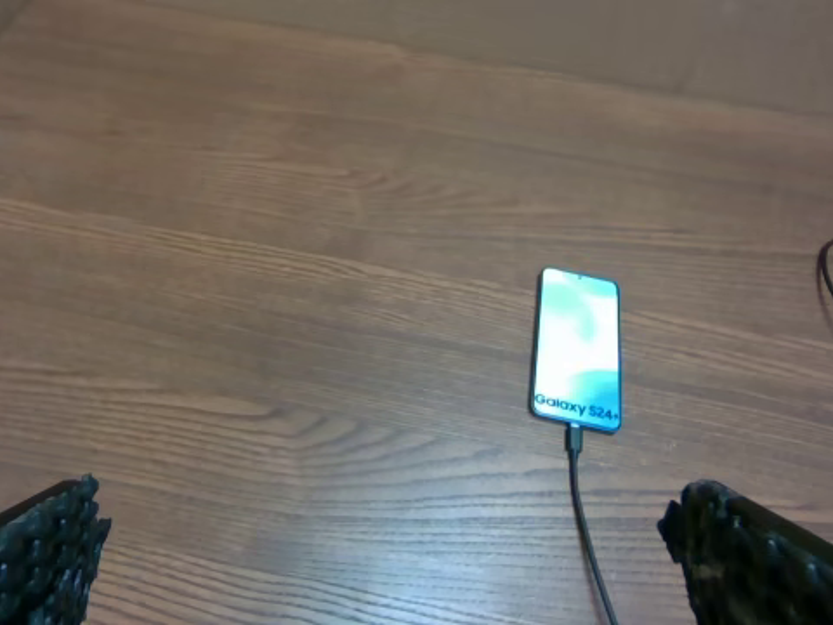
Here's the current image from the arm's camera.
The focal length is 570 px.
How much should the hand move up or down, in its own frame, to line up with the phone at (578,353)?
0.178 m down

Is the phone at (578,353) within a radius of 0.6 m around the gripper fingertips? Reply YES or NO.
YES

